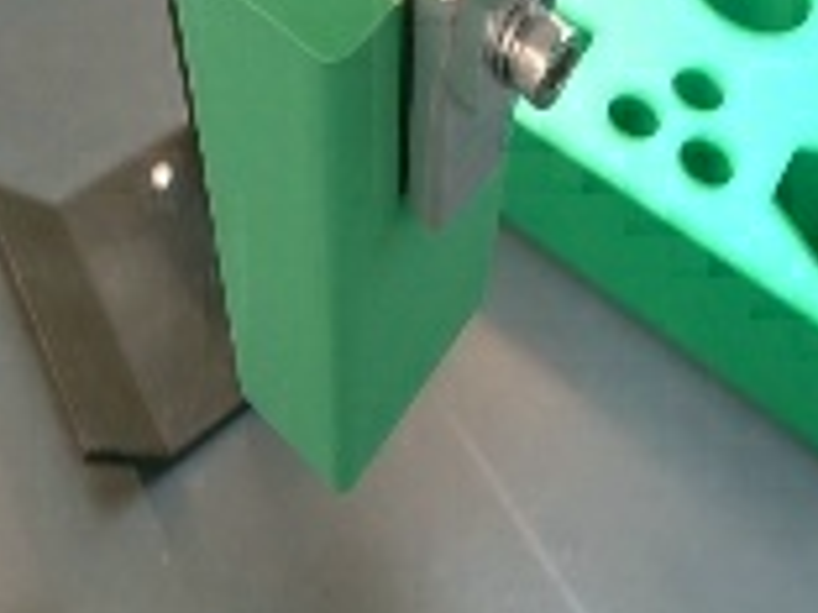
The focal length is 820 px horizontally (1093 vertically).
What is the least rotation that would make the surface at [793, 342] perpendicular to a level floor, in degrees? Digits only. 0
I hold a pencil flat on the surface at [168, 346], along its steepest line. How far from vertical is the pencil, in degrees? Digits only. 89
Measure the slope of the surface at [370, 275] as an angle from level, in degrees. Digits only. 89
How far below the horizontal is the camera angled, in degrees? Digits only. 55
